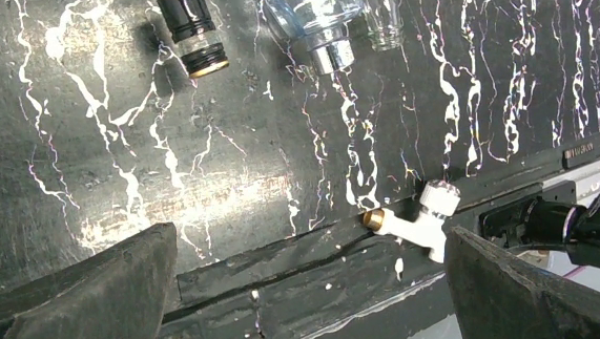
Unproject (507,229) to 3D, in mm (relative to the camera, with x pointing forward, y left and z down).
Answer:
(560, -261, 75)

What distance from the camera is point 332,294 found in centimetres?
44.3

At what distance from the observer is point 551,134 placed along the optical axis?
0.601m

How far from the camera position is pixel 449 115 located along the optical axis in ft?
1.641

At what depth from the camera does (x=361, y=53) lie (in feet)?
1.427

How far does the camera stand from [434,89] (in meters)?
0.485

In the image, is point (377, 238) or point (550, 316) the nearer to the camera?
point (550, 316)

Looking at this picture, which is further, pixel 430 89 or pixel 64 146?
pixel 430 89

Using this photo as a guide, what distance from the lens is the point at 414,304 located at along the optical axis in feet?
1.621

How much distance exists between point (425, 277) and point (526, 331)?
0.432 metres

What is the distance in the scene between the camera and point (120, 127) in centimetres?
33.4

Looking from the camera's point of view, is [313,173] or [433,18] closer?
[313,173]

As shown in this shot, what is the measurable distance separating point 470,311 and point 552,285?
0.037 m

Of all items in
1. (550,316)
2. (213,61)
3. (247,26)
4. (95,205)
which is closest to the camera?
(550,316)

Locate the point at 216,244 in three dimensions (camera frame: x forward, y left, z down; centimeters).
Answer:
(37.7, 6.8, 6.2)

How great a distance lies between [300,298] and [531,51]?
42.1cm

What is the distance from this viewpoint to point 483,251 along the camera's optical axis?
0.378 ft

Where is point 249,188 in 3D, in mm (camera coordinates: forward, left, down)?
(388, 42, 16)

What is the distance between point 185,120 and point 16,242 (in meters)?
0.143

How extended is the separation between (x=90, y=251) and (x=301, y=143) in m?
0.190

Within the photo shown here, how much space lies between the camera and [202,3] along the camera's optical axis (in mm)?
296

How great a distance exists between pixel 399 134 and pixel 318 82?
0.110 metres

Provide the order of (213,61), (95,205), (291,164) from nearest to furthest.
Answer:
1. (213,61)
2. (95,205)
3. (291,164)
